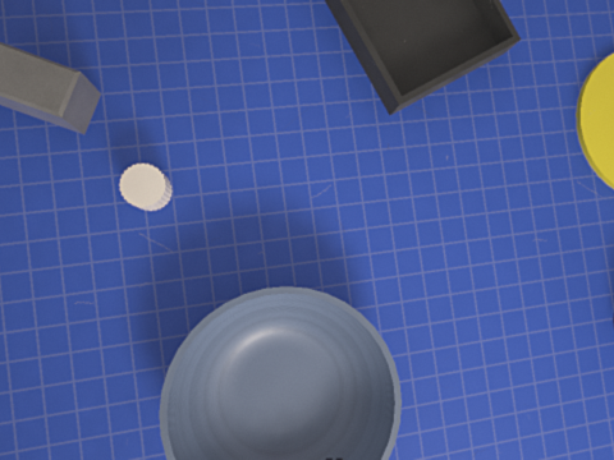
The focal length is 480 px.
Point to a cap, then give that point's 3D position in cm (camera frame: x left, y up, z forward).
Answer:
(145, 187), at (7.3, 2.0, 22.2)

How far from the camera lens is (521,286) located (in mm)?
256

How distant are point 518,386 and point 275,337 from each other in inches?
5.30

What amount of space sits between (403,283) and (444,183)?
5.9cm

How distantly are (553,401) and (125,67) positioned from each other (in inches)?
11.21

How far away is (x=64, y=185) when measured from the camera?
0.235m

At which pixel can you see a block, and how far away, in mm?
(27, 83), 207 mm

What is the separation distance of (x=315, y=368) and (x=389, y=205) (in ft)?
0.303

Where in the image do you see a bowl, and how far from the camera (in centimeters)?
[282,383], 23.6 centimeters

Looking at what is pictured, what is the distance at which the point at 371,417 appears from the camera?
225 mm

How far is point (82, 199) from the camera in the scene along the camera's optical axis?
23.5 cm

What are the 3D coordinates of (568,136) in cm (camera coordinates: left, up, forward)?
(-14.9, 5.4, 26.5)

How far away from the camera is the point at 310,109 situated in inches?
9.85

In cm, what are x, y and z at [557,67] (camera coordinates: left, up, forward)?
(-14.4, 9.4, 26.7)

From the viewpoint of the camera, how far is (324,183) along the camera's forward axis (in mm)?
248

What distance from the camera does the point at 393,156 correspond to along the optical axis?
253 millimetres

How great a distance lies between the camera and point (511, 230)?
258 millimetres
